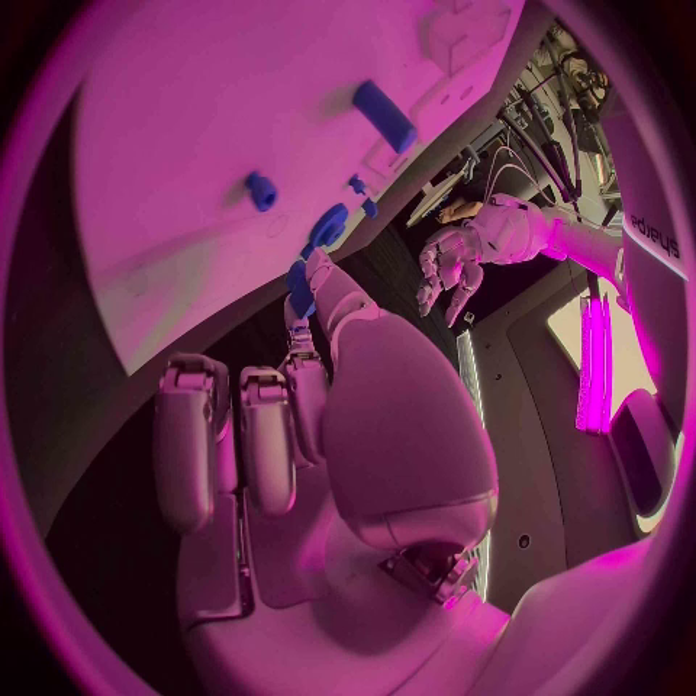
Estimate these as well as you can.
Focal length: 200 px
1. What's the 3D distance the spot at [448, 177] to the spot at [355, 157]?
The Euclidean distance from the spot at [448, 177] to the spot at [355, 157] measures 161.4 cm.
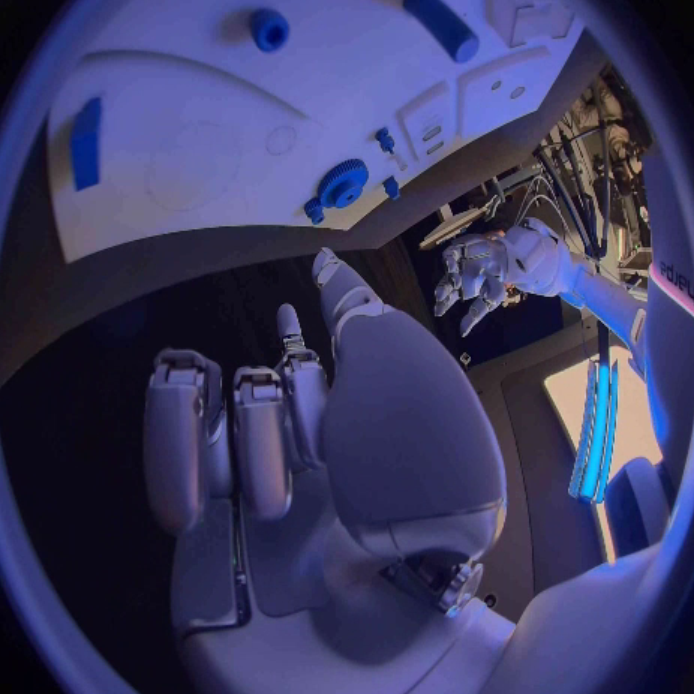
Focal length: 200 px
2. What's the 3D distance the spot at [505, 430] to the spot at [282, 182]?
The Euclidean distance from the spot at [505, 430] to the spot at [282, 182] measures 225.3 cm.
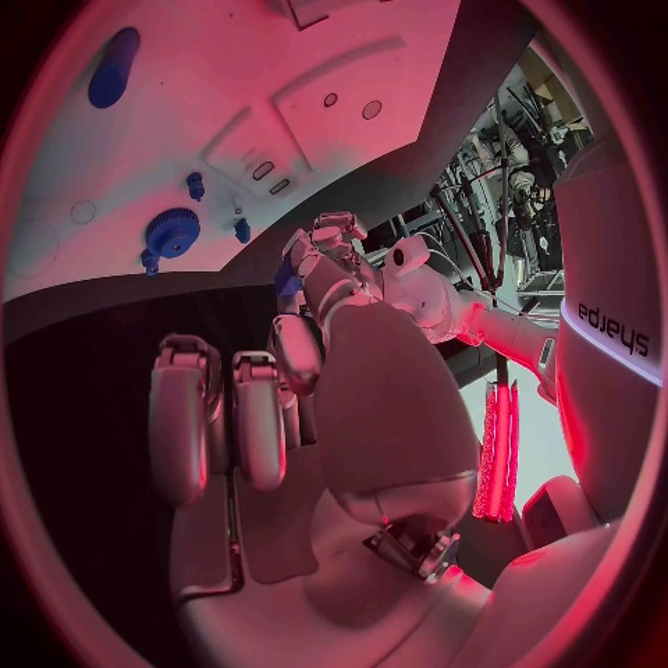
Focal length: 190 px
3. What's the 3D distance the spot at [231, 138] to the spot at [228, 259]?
The Euclidean distance from the spot at [231, 138] to the spot at [228, 259] measures 23.2 cm.
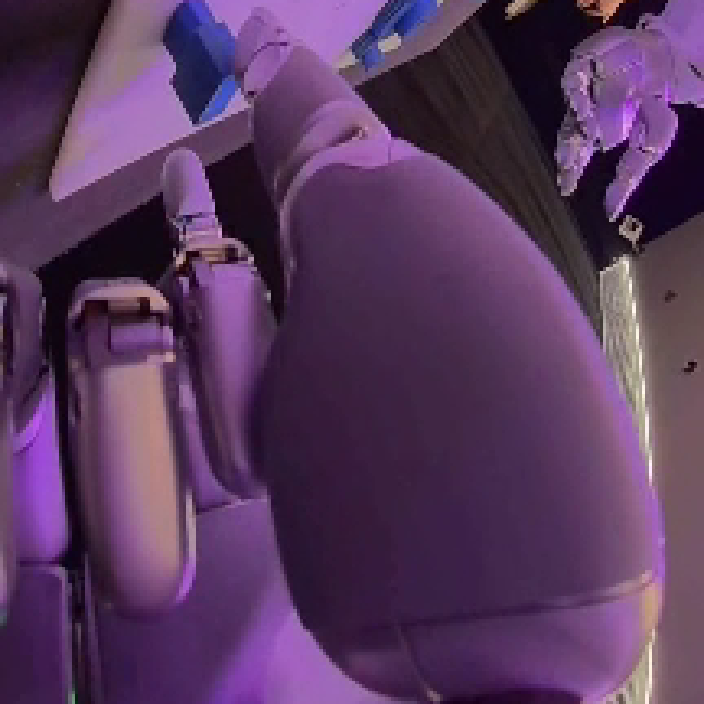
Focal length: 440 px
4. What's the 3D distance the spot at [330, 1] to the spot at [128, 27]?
The Euclidean distance from the spot at [330, 1] to the spot at [128, 27] measures 11.0 cm.
